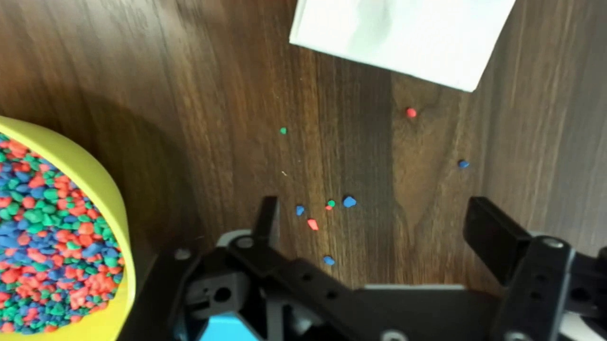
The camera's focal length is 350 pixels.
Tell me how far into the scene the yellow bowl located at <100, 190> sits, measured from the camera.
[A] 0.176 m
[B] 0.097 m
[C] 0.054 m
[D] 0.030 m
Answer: A
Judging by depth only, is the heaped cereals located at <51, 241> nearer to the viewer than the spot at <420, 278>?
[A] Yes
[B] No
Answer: A
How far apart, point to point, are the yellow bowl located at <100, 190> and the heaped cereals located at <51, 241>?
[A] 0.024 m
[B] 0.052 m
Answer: B
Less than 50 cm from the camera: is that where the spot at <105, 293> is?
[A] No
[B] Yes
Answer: B
